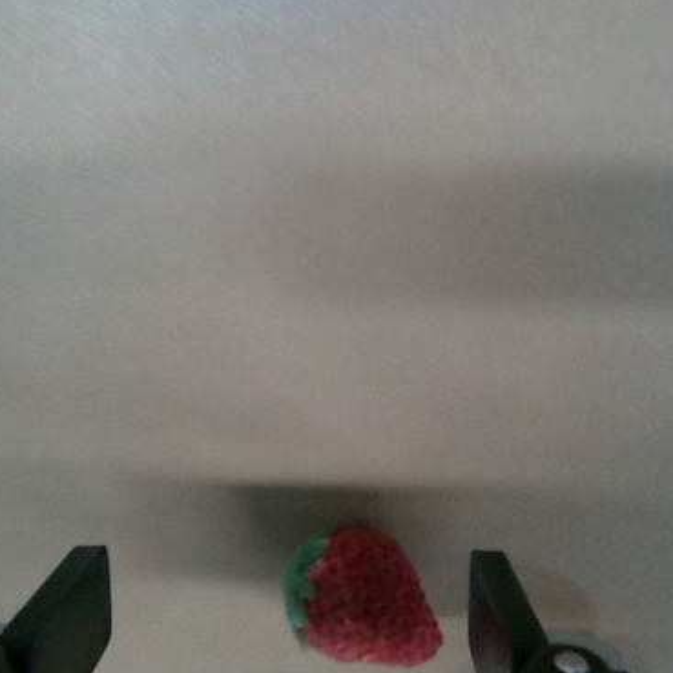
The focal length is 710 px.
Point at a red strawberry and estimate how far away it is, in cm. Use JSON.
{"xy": [356, 602], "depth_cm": 15.9}
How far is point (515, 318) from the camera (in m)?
0.166
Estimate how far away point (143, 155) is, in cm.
16.4
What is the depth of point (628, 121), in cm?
15.2
